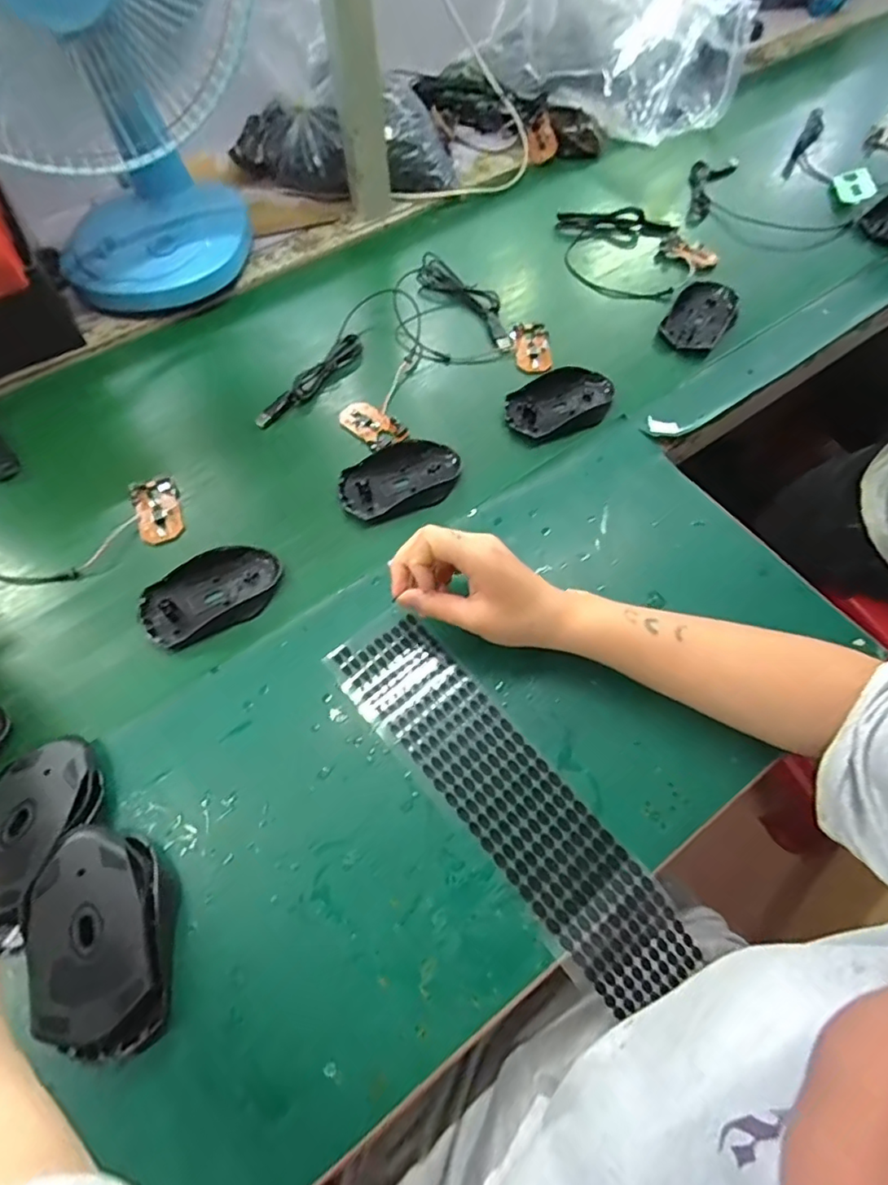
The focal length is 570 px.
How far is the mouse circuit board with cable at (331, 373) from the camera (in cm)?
61.0
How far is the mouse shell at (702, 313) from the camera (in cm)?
63.8
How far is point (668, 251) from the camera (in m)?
0.698
